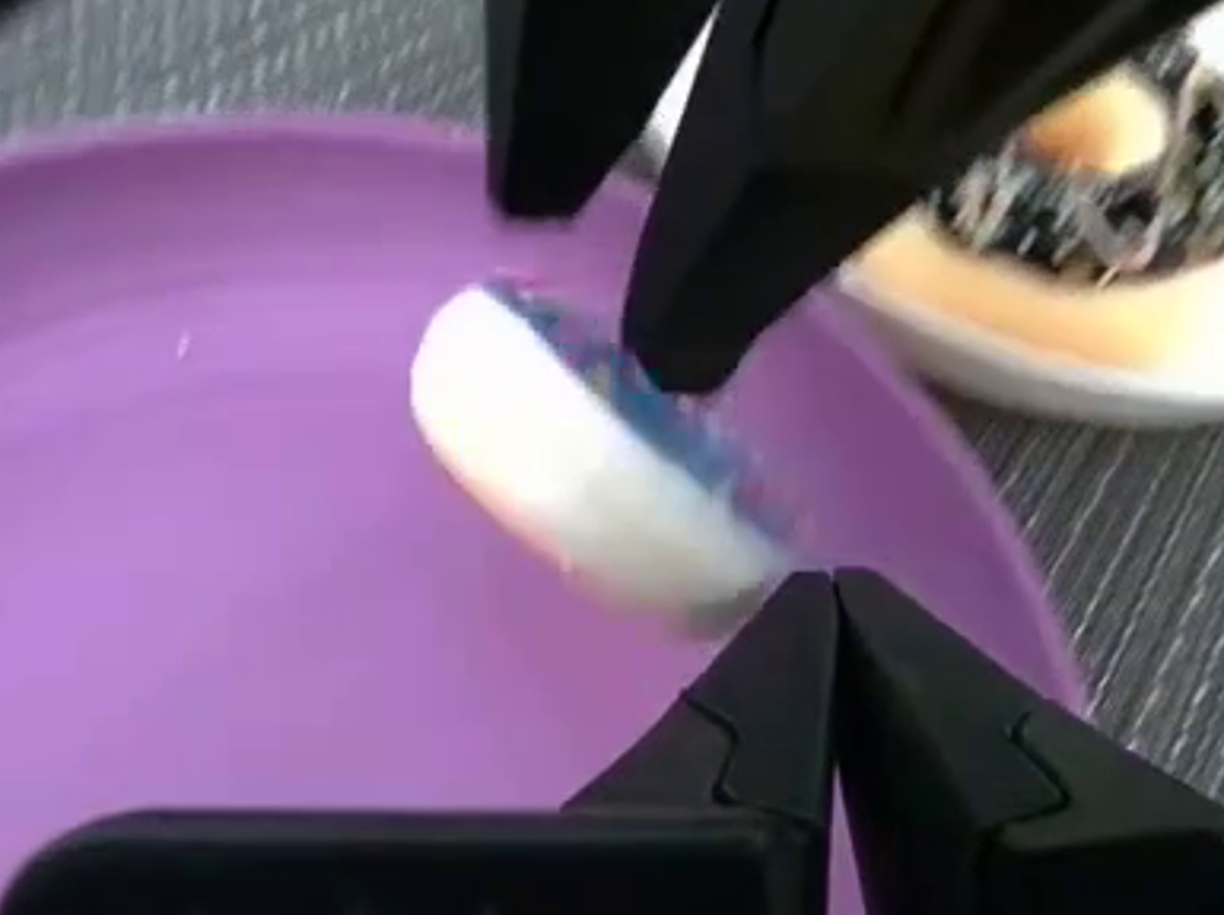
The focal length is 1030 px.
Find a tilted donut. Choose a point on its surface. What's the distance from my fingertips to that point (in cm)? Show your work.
Where the fingertips would meet: pixel (839, 622), depth ≈ 11.0 cm
Tilted donut: pixel (586, 449), depth ≈ 9.5 cm
Forward = object depth - fingertip depth = 9.5 - 11.0 = -1.5 cm
Right of the fingertips ≈ -2.5 cm
Down from the fingertips ≈ -1.8 cm
Distance = √(forward² + right² + down²) = √((-1.5)² + (-2.5)² + (-1.8)²) = 3.4 cm
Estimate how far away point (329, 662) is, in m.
0.133
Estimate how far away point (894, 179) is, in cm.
9.2
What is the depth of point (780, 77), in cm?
8.5
